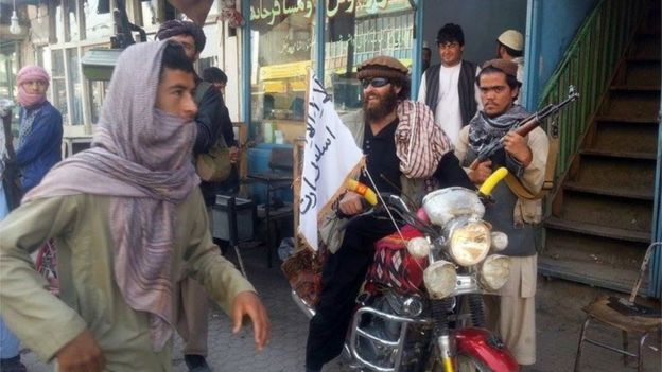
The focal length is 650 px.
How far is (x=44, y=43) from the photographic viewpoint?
13.5 meters

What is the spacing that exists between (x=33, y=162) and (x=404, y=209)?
3094 millimetres

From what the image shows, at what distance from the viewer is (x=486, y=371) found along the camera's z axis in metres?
2.60

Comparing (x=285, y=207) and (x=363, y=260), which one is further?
(x=285, y=207)

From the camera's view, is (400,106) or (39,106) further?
(39,106)

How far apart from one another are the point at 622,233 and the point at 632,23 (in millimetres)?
2278

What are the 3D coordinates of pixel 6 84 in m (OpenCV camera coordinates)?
(-7.66, -2.41, 15.39)

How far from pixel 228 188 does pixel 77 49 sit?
8640 millimetres

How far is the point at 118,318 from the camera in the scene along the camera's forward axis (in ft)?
6.14

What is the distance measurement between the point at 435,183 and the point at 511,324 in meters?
0.80

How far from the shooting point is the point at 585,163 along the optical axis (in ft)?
18.7

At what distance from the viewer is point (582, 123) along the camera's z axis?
5664 millimetres

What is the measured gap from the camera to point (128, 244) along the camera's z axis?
6.07 feet

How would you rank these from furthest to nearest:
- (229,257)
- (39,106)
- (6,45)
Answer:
(6,45), (229,257), (39,106)

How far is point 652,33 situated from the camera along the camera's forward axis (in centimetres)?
613

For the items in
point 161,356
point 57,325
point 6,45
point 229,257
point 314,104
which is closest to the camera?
point 57,325

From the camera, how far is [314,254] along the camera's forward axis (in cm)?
390

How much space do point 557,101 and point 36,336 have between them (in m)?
4.43

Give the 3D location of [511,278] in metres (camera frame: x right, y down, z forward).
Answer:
(0.89, 0.46, 3.21)

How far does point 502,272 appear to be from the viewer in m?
2.42

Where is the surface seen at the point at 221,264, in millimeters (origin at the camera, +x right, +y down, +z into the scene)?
(-367, 262, 2176)

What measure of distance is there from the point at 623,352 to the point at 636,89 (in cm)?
290

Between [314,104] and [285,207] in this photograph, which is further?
[285,207]
